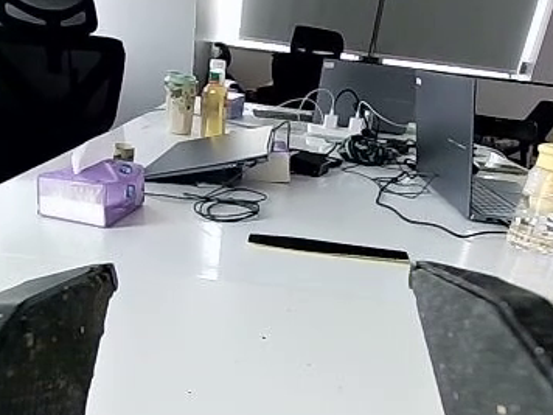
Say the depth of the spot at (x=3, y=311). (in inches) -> 2.6
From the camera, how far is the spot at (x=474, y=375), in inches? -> 2.9
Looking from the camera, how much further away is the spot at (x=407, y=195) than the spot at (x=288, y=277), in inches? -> 15.8
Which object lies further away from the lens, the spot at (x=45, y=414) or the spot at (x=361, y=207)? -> spot at (x=361, y=207)
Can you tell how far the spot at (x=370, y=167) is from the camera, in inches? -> 44.2
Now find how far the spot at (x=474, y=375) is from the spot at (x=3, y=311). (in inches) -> 2.8
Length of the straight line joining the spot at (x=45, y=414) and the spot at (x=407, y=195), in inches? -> 36.0
